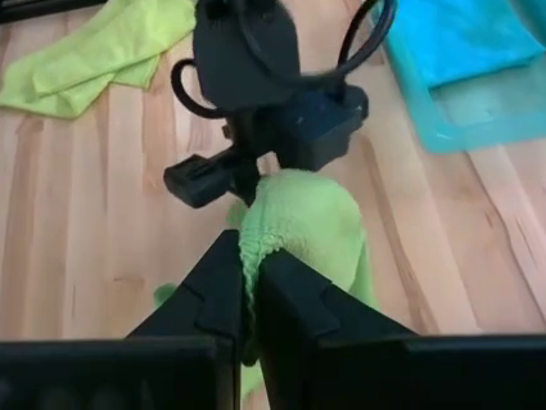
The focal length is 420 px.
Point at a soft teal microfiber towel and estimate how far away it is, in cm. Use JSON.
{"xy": [469, 39], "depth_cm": 48.7}
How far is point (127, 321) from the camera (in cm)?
42.1
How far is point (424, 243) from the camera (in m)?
0.410
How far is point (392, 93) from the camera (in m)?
0.489
